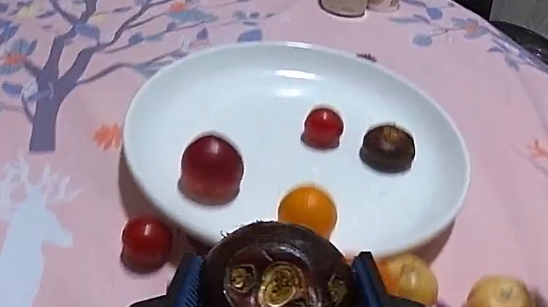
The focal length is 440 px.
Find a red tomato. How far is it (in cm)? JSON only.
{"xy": [148, 239], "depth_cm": 24.2}
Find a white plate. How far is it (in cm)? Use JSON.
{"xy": [252, 94], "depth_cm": 39.4}
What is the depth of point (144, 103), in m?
0.325
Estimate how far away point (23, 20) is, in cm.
50.6
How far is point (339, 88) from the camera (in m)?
0.411
